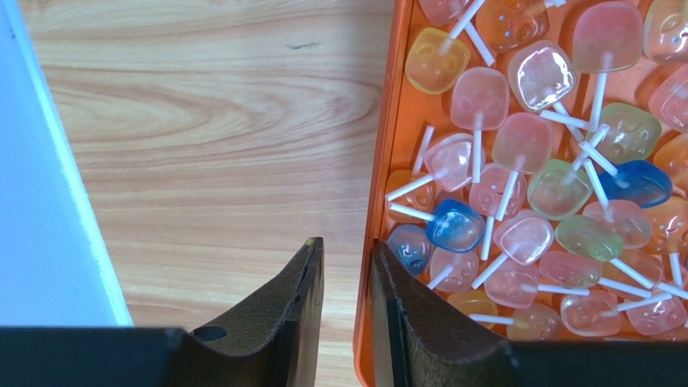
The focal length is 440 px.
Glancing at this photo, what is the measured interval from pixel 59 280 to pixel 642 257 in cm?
30.1

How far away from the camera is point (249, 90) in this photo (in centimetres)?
18.6

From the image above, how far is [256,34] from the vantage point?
17.6cm

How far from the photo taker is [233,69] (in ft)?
0.602

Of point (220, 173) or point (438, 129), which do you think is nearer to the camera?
point (438, 129)

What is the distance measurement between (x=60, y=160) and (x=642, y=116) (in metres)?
0.260

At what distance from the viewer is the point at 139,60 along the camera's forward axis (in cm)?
19.1

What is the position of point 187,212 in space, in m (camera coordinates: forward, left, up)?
(0.219, 0.077, -0.009)

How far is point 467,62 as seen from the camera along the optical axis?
0.521 ft

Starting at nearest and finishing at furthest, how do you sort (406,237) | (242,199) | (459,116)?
(459,116), (406,237), (242,199)

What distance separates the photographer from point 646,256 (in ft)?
0.561

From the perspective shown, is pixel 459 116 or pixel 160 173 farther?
pixel 160 173

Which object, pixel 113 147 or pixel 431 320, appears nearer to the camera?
pixel 431 320

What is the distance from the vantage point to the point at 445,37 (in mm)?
156

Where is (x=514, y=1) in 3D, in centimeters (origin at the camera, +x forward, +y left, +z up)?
(14.8, -5.8, 6.5)

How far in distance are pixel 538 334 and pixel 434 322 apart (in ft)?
0.440

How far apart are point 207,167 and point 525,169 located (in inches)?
5.44

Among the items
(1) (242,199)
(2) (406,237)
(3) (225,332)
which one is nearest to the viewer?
(3) (225,332)

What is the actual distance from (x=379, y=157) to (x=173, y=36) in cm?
10.0

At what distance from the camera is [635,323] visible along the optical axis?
0.585 feet

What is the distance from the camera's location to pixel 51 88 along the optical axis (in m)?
0.207

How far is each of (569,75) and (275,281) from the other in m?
0.125

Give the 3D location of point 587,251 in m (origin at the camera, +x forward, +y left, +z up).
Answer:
(0.175, -0.098, -0.023)
